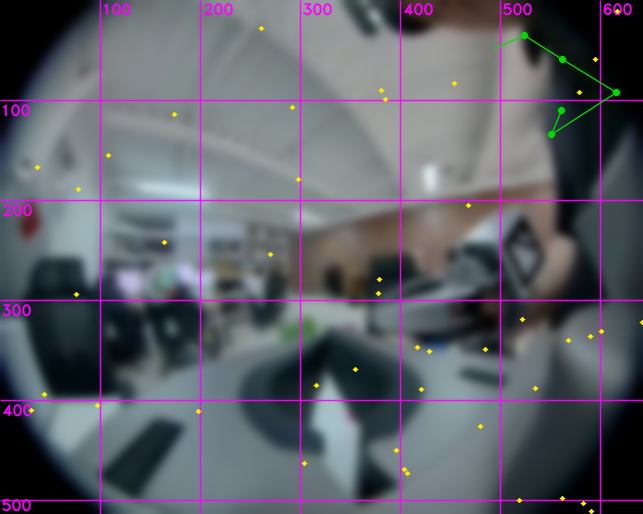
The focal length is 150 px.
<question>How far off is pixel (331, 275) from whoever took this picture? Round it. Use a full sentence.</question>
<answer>From where the picture was taken, pixel (331, 275) is about 4.7 m away.</answer>
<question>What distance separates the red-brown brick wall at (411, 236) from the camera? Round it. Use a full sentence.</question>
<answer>The distance from the camera to the red-brown brick wall at (411, 236) is 3.7 m.</answer>
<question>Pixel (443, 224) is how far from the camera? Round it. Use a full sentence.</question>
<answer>As far as I can tell, pixel (443, 224) is 3.2 m from the camera.</answer>
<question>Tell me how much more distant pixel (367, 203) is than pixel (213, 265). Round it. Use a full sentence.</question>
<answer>With pixel (213, 265) set to zero depth, pixel (367, 203) sits at 1.9 m.</answer>
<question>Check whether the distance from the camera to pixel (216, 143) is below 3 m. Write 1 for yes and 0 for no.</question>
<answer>1</answer>
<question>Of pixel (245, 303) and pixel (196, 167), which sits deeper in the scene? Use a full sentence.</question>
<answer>Of pixel (245, 303) and pixel (196, 167), the one sitting further away is pixel (245, 303).</answer>
